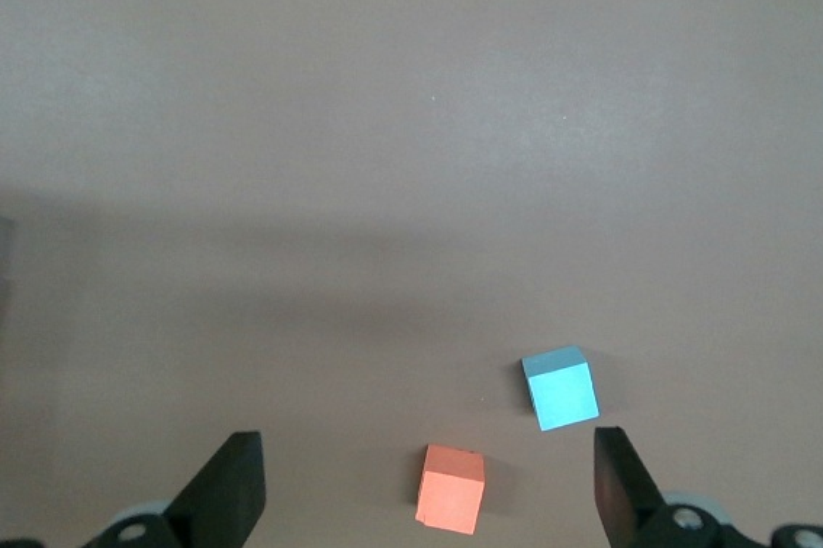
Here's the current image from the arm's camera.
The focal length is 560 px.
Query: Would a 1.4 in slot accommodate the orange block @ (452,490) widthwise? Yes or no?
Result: No
